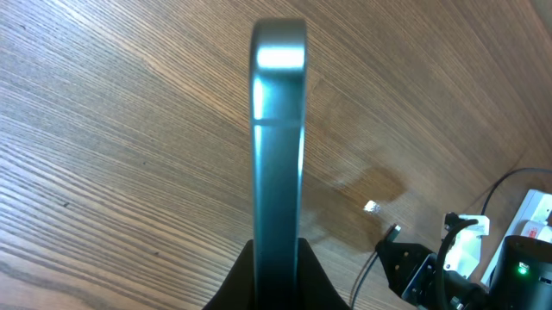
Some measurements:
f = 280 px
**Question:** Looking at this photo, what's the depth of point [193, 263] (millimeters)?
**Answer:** 332

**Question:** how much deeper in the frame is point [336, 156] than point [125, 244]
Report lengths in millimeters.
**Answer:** 62

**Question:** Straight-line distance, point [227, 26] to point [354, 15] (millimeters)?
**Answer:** 151

